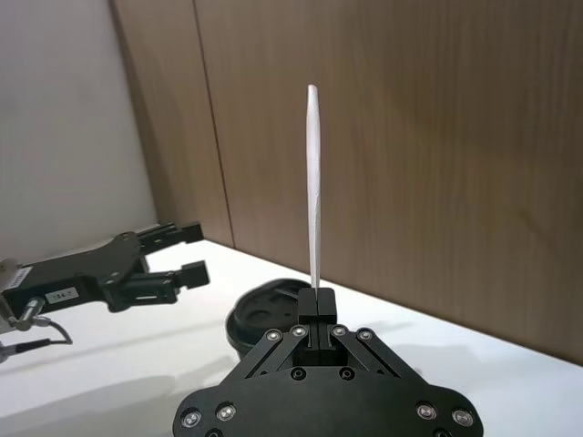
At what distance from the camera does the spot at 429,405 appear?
10.3 centimeters
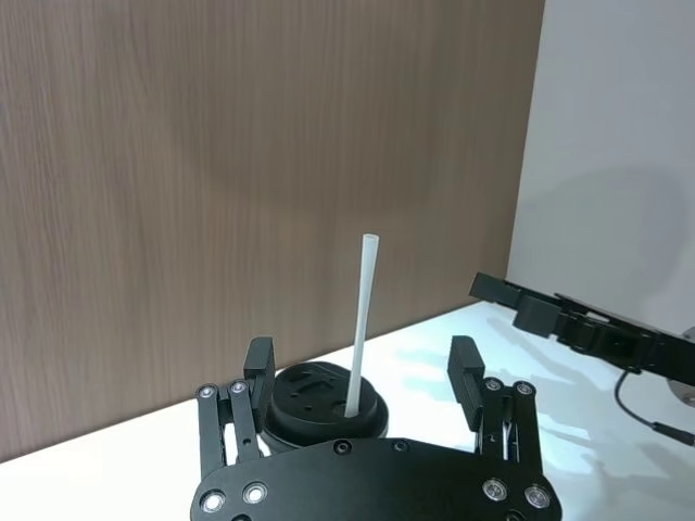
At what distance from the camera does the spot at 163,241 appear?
39.0 centimeters
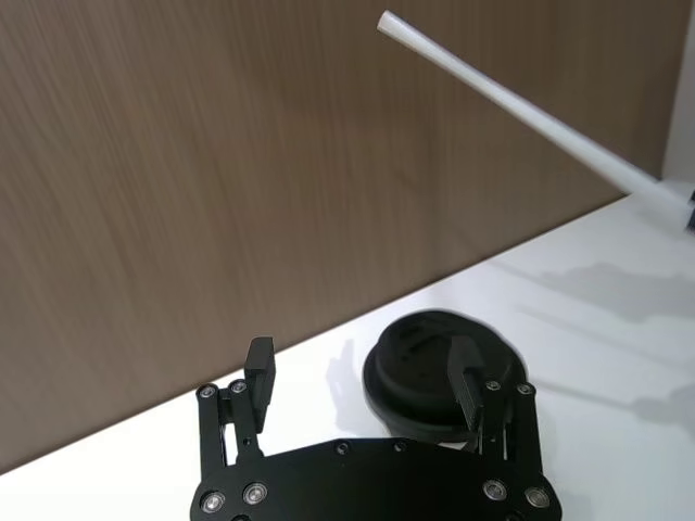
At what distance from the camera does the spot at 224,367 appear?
41.0 centimeters
